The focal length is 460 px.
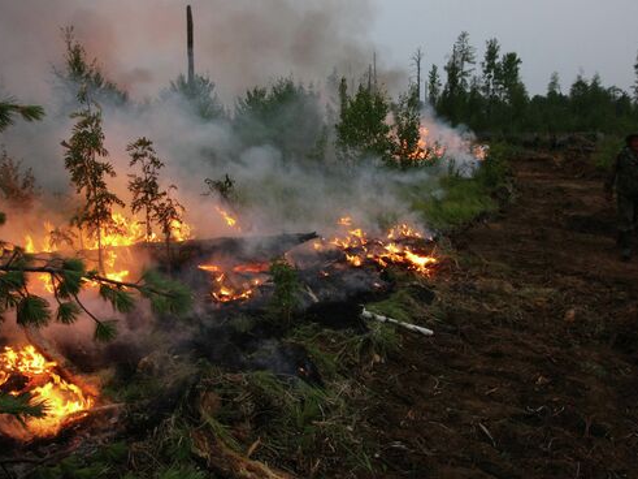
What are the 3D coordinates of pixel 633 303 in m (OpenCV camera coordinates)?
(4.24, 0.87, 5.97)

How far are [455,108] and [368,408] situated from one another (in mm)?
29827

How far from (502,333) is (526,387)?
3.76 ft

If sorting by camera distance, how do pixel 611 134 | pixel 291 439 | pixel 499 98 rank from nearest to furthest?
pixel 291 439 < pixel 611 134 < pixel 499 98

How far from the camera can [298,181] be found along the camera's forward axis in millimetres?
10215

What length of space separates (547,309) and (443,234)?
356cm

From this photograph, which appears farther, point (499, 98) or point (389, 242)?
point (499, 98)

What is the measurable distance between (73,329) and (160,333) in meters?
0.79

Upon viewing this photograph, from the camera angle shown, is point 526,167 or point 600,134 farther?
point 600,134

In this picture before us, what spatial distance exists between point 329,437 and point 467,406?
4.22ft

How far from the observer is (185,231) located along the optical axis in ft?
25.3

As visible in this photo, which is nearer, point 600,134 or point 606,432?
point 606,432

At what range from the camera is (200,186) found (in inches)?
333

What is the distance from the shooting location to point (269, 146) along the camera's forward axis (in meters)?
11.4

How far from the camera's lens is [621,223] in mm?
8172

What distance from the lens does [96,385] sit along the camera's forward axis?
3918 mm

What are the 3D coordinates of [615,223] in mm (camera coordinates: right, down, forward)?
(6700, -370, 10048)

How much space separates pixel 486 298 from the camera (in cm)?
635

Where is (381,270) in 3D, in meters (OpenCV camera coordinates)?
(0.99, 0.48, 7.26)

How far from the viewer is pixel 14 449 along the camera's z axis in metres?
3.25

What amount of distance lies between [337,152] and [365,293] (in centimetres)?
608

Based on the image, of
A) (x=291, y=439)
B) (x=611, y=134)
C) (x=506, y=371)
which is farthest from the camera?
(x=611, y=134)

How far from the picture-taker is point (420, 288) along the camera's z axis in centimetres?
658
